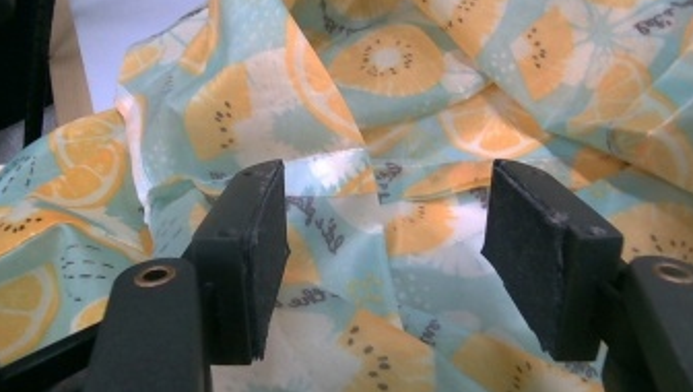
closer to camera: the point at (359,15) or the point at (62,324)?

The point at (62,324)

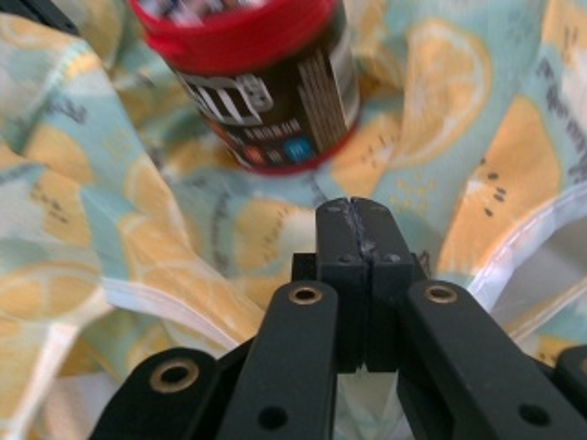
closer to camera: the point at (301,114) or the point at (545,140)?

The point at (545,140)

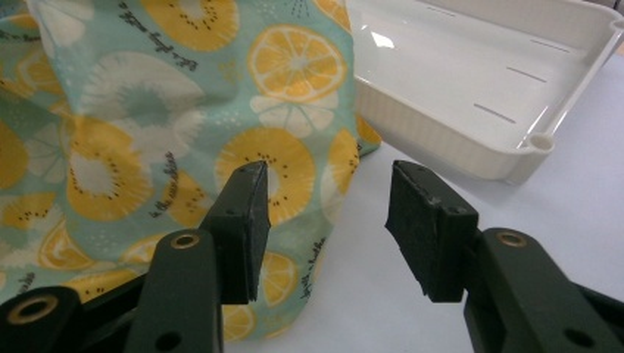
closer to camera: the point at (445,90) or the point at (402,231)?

The point at (402,231)

